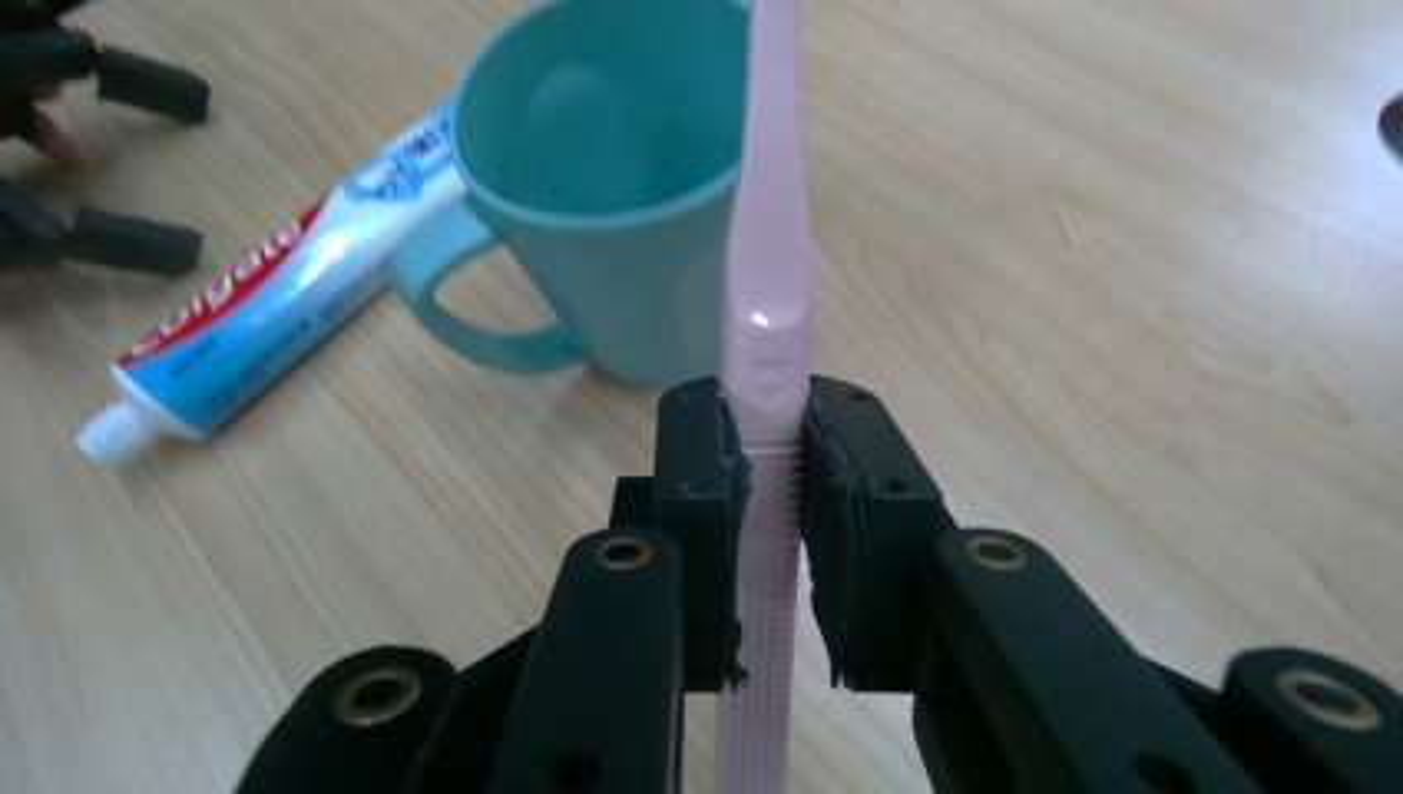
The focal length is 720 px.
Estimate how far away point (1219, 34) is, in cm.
29.8
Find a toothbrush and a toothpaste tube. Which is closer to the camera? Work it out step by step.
Toothbrush: at (766, 289), depth ≈ 9.1 cm
Toothpaste tube: at (213, 355), depth ≈ 24.5 cm
Comparison: 9.1 < 24.5
Answer: toothbrush
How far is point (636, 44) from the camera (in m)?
0.21
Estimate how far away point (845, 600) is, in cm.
7.9
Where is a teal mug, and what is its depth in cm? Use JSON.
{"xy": [600, 90], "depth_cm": 22.0}
